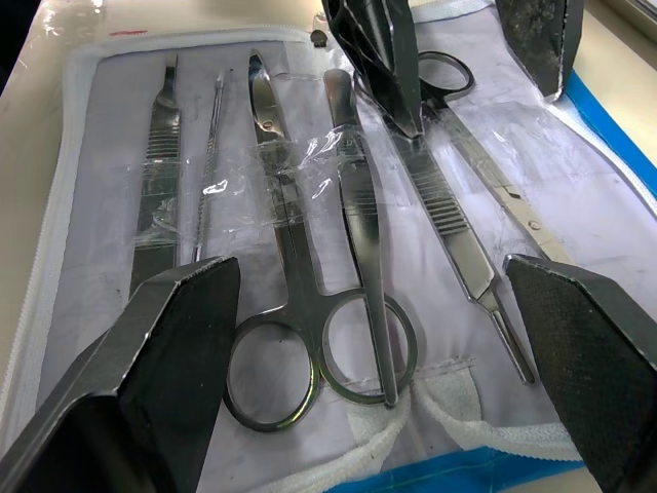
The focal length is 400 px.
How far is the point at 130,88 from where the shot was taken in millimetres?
143

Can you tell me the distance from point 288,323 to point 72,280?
0.056m

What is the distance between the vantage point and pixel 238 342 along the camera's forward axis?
0.095 metres

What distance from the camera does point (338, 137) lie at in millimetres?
127

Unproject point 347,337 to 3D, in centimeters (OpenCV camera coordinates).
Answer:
(0.5, 2.3, 9.7)

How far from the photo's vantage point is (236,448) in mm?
83

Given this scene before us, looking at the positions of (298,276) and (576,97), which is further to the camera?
(576,97)

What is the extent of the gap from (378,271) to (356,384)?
2.8 centimetres

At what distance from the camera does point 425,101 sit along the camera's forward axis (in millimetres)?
143

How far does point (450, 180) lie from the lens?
123 millimetres

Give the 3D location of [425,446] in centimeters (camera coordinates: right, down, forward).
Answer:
(2.1, 4.3, 8.5)

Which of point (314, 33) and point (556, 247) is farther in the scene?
point (314, 33)

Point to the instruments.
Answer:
(309,267)

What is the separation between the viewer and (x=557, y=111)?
0.138 meters

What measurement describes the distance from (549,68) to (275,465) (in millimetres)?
148

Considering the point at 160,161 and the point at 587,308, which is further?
the point at 160,161

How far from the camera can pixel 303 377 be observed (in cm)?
9.1
